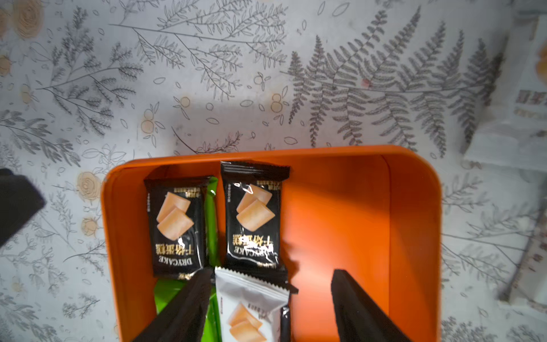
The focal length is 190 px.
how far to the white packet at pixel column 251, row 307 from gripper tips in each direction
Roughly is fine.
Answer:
The move is 13 mm left, 47 mm down and 14 mm forward.
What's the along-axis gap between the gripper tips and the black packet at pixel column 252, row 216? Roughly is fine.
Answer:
50 mm.
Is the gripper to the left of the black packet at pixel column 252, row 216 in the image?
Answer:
no
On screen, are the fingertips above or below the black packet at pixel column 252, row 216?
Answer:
In the frame, the fingertips are below the black packet at pixel column 252, row 216.
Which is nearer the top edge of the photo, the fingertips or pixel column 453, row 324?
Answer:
The fingertips are nearer the top of the photo than pixel column 453, row 324.
